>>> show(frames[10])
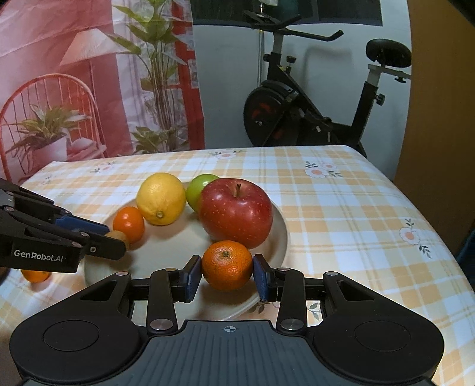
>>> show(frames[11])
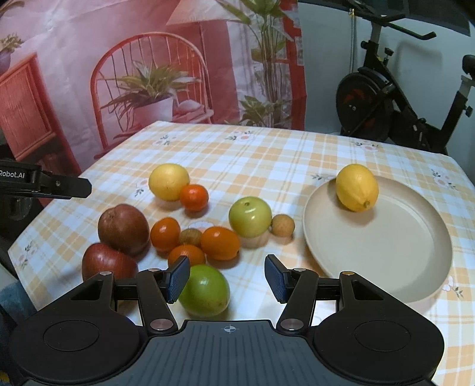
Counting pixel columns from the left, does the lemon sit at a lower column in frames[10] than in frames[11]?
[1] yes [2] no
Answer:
1
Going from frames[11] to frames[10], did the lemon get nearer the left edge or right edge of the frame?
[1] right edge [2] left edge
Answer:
2
